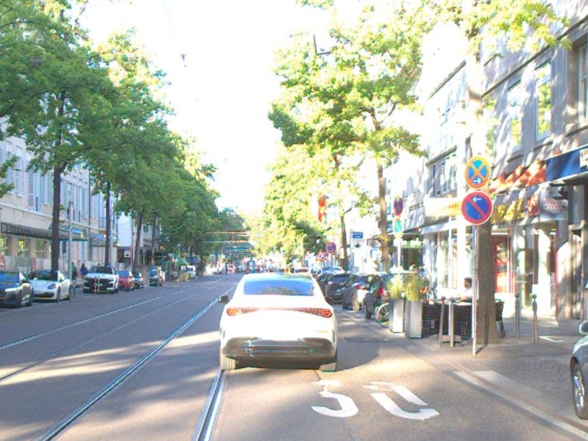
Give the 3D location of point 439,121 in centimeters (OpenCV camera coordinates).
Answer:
(671, -433, 5186)

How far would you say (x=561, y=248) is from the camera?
31.6 m

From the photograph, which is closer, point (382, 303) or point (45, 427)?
point (45, 427)

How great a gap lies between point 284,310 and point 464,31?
31.8 feet

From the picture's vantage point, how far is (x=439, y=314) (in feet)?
85.7

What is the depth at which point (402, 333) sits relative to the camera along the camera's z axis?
25.7 meters

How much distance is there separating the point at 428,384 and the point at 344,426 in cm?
451

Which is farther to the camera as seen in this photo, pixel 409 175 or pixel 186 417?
pixel 409 175

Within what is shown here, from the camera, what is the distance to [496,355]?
19657mm

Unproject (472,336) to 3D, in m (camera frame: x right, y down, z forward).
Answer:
(3.82, 2.39, 23.82)

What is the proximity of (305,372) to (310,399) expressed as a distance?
3261 mm

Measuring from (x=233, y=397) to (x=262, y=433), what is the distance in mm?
2792

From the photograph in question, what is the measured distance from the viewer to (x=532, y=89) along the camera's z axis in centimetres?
3505

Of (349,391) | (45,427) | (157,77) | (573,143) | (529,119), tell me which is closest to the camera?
(45,427)

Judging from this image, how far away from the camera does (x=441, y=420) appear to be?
11509mm

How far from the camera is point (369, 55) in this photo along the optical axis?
41062 mm

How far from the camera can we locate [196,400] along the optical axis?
12.9 m

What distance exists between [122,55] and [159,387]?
46.6 meters

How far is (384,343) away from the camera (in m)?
22.9

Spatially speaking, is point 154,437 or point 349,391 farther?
point 349,391

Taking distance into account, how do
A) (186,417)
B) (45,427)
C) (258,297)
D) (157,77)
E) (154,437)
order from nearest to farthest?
(154,437), (45,427), (186,417), (258,297), (157,77)

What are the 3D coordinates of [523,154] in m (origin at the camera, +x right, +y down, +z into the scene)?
(7.37, -2.03, 36.11)

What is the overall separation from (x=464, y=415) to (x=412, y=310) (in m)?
13.6
